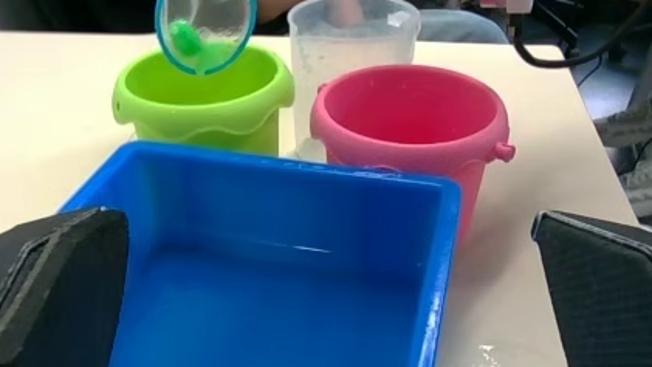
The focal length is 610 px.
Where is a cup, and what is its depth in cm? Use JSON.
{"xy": [225, 110], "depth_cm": 36.2}
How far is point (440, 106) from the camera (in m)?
0.40
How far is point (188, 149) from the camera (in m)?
0.35
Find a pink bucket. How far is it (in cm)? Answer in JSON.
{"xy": [400, 118], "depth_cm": 41.2}
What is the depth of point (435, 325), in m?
0.24
